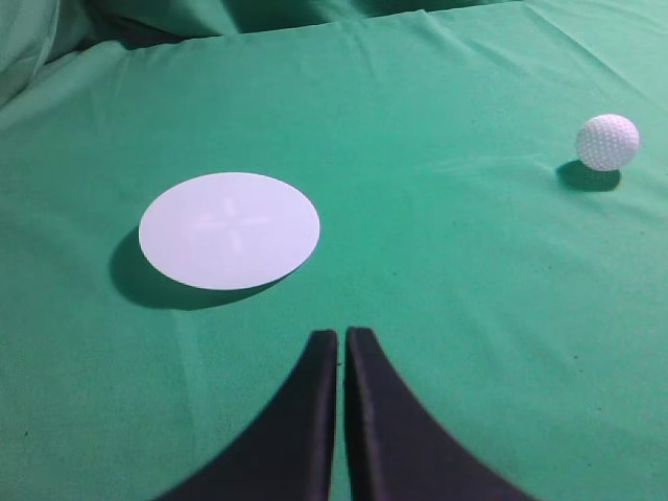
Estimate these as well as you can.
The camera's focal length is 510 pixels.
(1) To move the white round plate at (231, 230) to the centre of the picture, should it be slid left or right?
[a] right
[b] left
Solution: a
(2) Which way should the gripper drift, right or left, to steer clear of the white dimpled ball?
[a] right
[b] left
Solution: b
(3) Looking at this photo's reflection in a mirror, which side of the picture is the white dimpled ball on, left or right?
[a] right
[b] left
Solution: b
